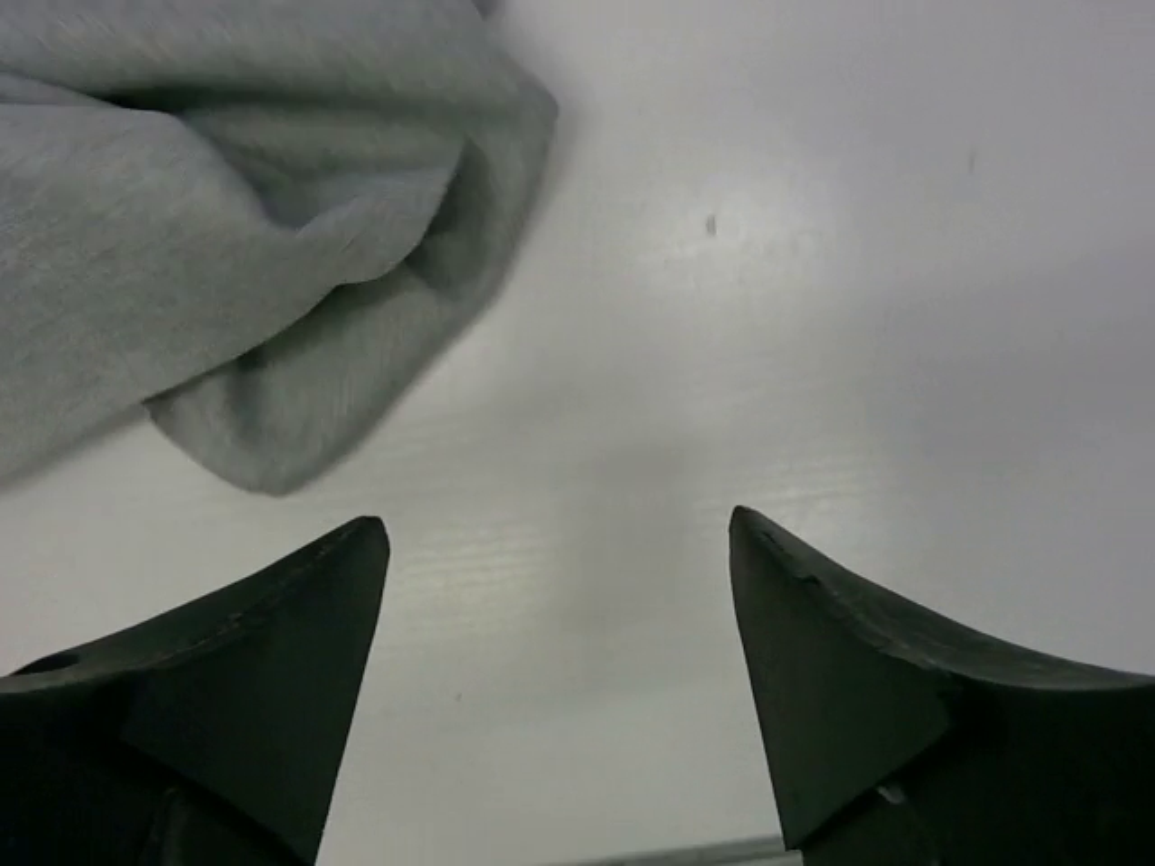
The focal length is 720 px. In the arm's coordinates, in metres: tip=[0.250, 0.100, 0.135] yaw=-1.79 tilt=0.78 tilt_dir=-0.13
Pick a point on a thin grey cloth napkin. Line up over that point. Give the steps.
Thin grey cloth napkin: at (239, 239)
Going straight down, the gripper lands at: (594, 459)
Offset right in the picture ~ -0.103 m
Offset up in the picture ~ 0.073 m
Picture right, in the arm's axes = (cos(yaw), sin(yaw)) = (cos(-1.79), sin(-1.79)) = (-0.217, -0.976)
Picture up, in the arm's axes = (-sin(yaw), cos(yaw)) = (0.976, -0.217)
Move = offset right * picture right + offset up * picture up = -0.103 * (-0.217, -0.976) + 0.073 * (0.976, -0.217) = (0.094, 0.085) m
Goal = tip + move = (0.250, 0.100) + (0.094, 0.085) = (0.344, 0.185) m
Length of the move = sqrt(0.094**2 + 0.085**2) = 0.127 m
Lined up before moving (within 0.02 m)? 0.127 >= 0.02, so no
